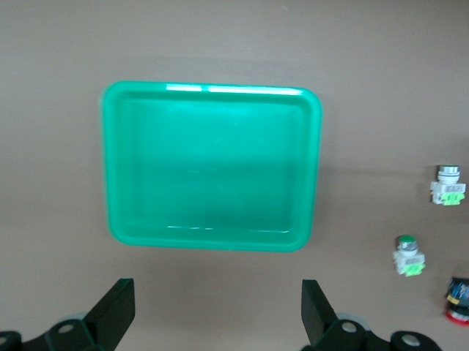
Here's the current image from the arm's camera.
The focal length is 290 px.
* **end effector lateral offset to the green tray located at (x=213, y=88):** Left: 2.5 centimeters
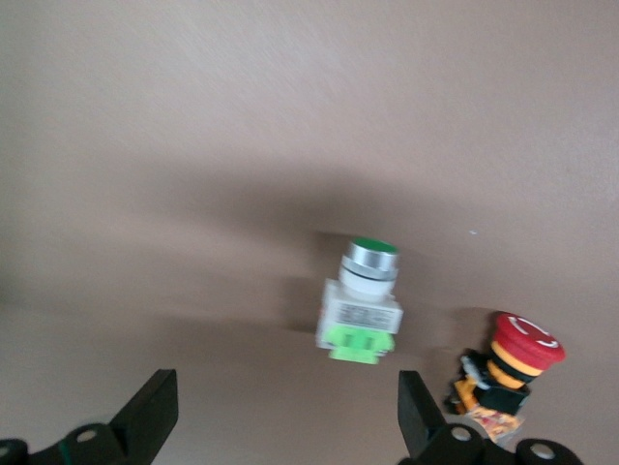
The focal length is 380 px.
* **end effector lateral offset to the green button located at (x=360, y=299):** Right: 3.6 centimeters
